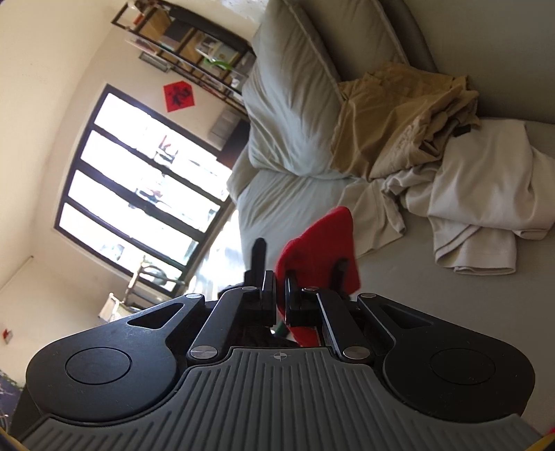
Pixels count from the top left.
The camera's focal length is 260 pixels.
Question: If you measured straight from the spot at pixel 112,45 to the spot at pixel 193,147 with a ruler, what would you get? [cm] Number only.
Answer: 179.6

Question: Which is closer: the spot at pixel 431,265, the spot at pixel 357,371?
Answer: spot at pixel 357,371

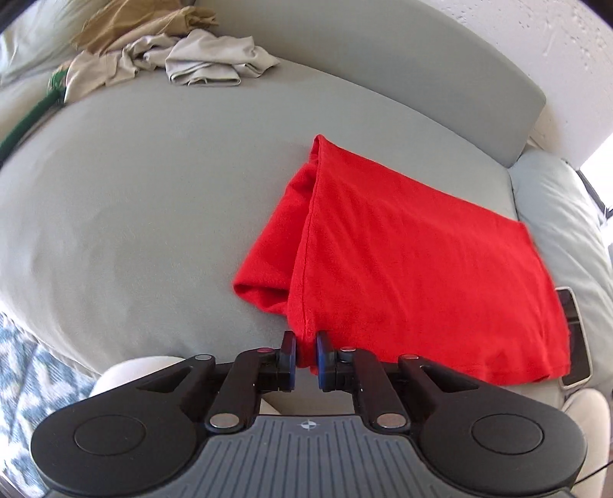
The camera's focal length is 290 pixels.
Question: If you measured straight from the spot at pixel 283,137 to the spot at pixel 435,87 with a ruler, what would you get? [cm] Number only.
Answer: 43.8

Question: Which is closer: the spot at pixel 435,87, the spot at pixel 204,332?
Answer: spot at pixel 204,332

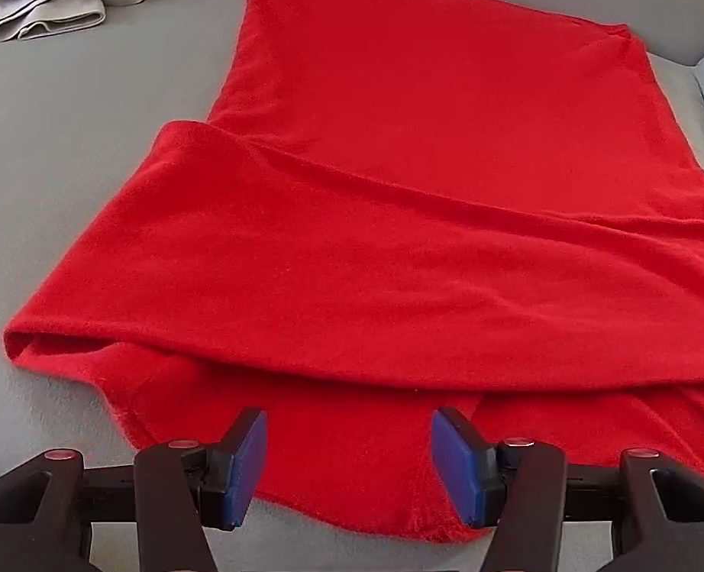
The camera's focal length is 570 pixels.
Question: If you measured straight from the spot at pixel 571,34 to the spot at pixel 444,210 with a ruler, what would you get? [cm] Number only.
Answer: 35.4

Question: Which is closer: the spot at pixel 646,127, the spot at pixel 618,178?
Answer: spot at pixel 618,178

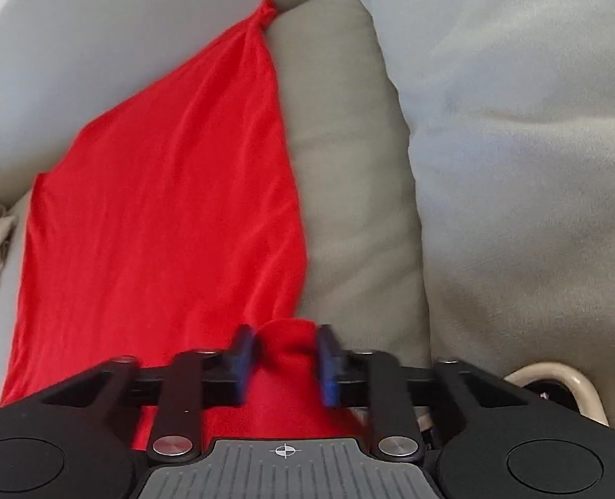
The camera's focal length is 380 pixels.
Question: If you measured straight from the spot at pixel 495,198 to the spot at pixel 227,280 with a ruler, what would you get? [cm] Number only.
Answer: 15.5

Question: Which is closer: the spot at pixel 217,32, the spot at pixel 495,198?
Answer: spot at pixel 495,198

